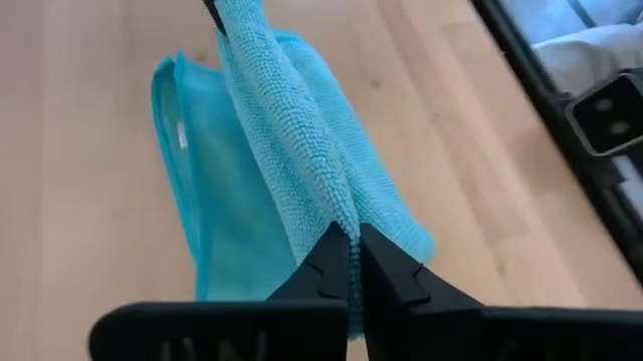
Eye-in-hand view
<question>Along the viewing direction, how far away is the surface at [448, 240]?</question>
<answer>19.4cm</answer>
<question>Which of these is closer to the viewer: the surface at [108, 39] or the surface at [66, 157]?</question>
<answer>The surface at [66, 157]</answer>
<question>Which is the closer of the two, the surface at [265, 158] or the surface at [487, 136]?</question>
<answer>The surface at [265, 158]</answer>
